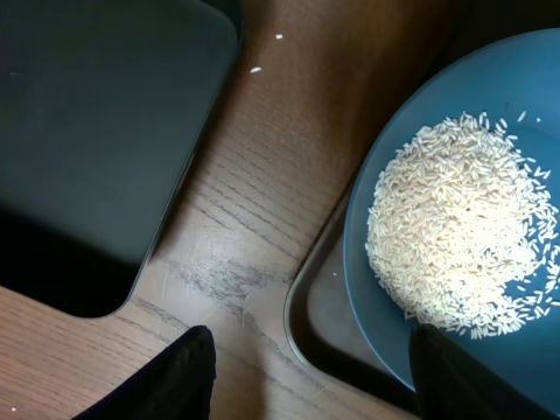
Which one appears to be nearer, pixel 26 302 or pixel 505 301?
pixel 505 301

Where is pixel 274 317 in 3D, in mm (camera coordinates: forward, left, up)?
(247, 3, -70)

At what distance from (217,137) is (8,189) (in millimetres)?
129

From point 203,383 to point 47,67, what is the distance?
210mm

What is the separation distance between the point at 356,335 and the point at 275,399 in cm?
7.3

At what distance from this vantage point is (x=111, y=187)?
233 mm

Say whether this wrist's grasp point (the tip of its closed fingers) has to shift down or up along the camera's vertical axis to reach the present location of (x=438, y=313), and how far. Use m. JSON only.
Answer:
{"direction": "down", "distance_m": 0.031}

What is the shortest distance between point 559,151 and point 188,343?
230mm

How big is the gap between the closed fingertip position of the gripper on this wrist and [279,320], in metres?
0.16

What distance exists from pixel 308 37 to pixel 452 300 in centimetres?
17.8

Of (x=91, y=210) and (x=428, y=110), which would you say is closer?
(x=428, y=110)

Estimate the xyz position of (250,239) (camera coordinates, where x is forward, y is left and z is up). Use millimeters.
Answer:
(237, 18, -18)

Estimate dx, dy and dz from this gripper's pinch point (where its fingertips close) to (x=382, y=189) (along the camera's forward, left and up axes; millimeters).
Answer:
(117, -51, 45)

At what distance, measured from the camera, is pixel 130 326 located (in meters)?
0.26

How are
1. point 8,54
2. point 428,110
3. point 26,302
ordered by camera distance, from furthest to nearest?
point 26,302 → point 8,54 → point 428,110

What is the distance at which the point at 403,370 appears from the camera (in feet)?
0.65

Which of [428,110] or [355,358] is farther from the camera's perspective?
[355,358]

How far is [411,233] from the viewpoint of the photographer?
21.6 cm

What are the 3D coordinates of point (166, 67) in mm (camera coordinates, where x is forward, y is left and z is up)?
(216, 63, 79)

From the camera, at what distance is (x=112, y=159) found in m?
0.23

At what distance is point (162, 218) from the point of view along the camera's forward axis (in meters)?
0.23

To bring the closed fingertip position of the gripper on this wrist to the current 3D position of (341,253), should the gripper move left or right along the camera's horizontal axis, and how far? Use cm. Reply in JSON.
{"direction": "right", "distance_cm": 3.1}

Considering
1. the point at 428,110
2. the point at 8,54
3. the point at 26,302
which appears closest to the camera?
the point at 428,110

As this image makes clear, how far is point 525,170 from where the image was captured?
0.686 ft

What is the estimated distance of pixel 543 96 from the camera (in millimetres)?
195

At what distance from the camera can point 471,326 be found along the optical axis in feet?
0.76

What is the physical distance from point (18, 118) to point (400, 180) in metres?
0.22
